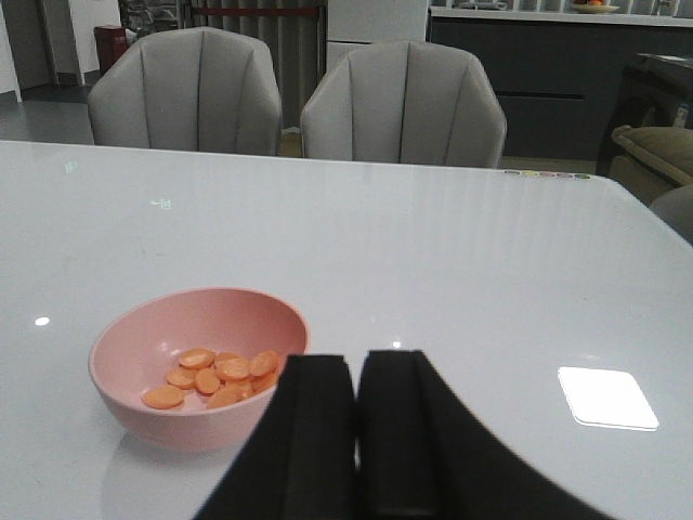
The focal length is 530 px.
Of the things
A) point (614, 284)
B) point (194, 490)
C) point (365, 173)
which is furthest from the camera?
point (365, 173)

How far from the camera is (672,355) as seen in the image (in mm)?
455

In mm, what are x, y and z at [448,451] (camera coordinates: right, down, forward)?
(16, 31, 80)

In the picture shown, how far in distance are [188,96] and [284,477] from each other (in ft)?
4.71

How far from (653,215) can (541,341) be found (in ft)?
1.45

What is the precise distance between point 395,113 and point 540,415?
3.421 ft

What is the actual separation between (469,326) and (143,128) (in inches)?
45.94

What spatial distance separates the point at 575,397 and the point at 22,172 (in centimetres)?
80.8

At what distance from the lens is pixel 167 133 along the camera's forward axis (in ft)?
4.62

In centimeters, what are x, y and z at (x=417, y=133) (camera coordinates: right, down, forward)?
(18.2, -27.9, 131.2)

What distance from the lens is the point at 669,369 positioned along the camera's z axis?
1.434 ft

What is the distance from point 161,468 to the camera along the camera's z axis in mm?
320

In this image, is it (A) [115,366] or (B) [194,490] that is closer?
(B) [194,490]

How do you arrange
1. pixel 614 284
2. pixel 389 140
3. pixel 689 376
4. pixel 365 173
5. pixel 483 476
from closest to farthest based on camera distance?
1. pixel 483 476
2. pixel 689 376
3. pixel 614 284
4. pixel 365 173
5. pixel 389 140

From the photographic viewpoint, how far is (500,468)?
7.6 centimetres

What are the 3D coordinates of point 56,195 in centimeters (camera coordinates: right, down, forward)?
(-39.0, -7.0, 73.2)

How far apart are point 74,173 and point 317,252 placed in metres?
0.45

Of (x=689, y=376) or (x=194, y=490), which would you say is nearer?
(x=194, y=490)

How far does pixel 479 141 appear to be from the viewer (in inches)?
47.96

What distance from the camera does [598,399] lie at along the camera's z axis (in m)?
0.40

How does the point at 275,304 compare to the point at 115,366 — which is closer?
the point at 115,366

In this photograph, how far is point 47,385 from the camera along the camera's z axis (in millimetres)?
383

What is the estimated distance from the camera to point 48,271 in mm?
536
